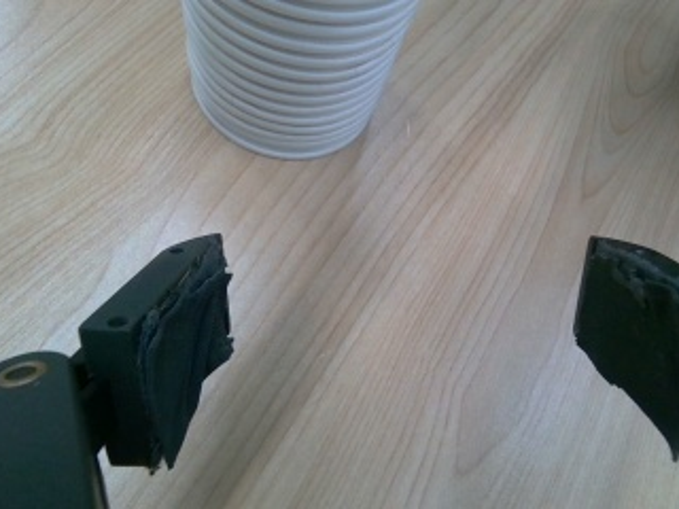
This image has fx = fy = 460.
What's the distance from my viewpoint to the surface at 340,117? around 15.8 centimeters
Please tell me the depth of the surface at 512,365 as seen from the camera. around 16.2 centimeters
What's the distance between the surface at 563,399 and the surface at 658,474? around 4.3 centimeters
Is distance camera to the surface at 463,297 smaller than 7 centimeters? nope
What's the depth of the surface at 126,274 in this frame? around 14.6 centimeters
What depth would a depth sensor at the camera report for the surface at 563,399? around 16.1 centimeters
